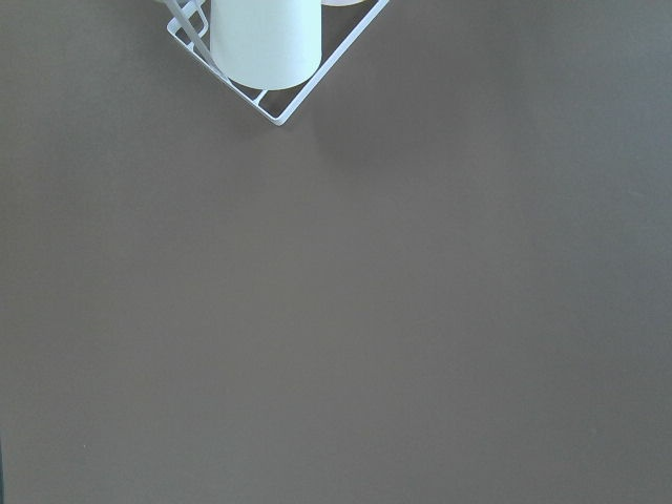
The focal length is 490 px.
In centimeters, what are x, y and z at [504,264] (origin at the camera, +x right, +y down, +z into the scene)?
(13.5, 0.7, 39.3)

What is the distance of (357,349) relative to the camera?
397 mm

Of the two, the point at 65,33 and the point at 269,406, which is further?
the point at 65,33

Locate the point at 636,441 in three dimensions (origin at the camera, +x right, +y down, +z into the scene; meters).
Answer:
(0.231, 0.144, 0.375)

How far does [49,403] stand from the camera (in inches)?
16.32

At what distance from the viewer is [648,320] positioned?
0.381m

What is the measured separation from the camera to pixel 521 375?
385mm

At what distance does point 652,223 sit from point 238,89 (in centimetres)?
35.4

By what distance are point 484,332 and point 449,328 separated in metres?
0.027

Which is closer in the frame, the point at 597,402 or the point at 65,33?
the point at 597,402

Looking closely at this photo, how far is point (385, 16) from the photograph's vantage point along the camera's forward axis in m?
0.416

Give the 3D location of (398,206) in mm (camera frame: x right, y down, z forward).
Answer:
(51, -40, 403)

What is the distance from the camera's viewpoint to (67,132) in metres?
0.432

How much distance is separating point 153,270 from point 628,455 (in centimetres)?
40.8

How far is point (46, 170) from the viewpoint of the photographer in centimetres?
43.1

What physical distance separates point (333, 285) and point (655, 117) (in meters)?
0.294

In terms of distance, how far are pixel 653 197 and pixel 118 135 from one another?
44.9cm

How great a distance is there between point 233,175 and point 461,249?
20.0cm

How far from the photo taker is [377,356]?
395mm

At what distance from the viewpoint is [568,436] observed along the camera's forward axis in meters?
0.379
